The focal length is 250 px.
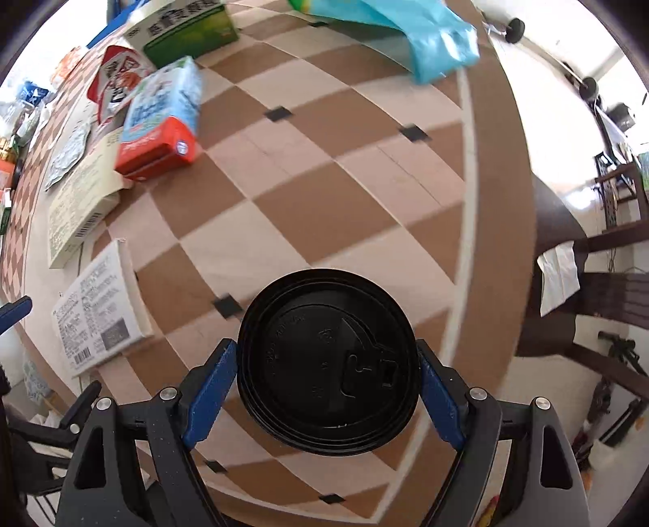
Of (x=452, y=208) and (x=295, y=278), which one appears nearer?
(x=295, y=278)

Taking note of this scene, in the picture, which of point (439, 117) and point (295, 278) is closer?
point (295, 278)

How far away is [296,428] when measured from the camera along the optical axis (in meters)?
0.107

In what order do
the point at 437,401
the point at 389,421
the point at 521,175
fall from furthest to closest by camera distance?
1. the point at 521,175
2. the point at 389,421
3. the point at 437,401

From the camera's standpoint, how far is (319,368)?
0.365 ft

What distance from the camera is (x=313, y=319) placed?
113 mm

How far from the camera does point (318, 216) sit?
0.145m

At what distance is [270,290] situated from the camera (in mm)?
116

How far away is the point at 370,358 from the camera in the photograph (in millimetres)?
109

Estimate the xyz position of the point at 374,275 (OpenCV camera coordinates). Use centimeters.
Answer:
(2.8, -0.1, 14.1)

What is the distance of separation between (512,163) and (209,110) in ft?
0.791

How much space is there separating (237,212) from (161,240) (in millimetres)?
65

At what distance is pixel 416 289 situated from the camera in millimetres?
138

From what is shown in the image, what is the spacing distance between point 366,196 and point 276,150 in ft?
0.222

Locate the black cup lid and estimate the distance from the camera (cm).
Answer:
(328, 377), 11.1 cm

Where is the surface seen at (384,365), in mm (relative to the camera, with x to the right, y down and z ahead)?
(28, 41, 108)

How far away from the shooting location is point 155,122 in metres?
0.118

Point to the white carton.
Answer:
(101, 307)

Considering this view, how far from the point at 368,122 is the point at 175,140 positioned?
131 mm

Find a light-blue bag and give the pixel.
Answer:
(422, 36)
